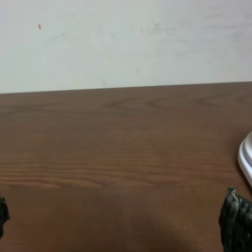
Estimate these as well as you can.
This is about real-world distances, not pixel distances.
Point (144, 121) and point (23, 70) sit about thirty-six centimetres from each other.
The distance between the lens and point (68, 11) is fifty-one centimetres.
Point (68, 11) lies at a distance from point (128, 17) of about fourteen centimetres.
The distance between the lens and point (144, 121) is forty-six centimetres.
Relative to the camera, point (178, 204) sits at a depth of twenty-nine centimetres.
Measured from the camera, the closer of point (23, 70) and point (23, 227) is point (23, 227).
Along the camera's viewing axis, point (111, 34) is fifty-four centimetres out.
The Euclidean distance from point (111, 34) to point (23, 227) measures forty-five centimetres.
